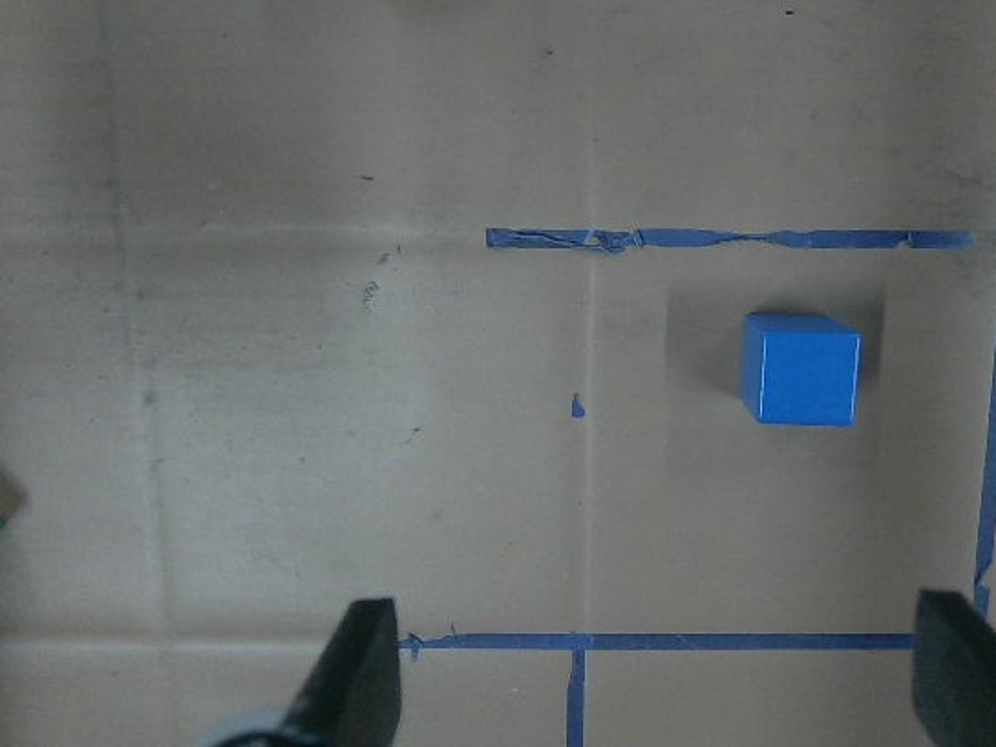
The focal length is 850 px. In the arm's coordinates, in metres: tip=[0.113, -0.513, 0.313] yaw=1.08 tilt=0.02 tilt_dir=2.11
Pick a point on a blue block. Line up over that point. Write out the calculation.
Blue block: pixel (801, 358)
Where the gripper would land: (605, 359)
Error right in the image ≈ 0.096 m
Error up in the image ≈ 0.006 m
Image right, in the arm's axes = (cos(yaw), sin(yaw)) = (cos(1.08), sin(1.08)) = (0.471, 0.882)
Image up, in the arm's axes = (-sin(yaw), cos(yaw)) = (-0.882, 0.471)
Move = error right · image right + error up · image up = 0.096 · (0.471, 0.882) + 0.006 · (-0.882, 0.471) = (0.040, 0.087) m
Target = tip + move = (0.113, -0.513) + (0.040, 0.087) = (0.153, -0.426) m
Distance to move = √(0.040² + 0.087²) = 0.096 m
Lined up already (within 0.02 m)? 0.096 ≥ 0.02, so no
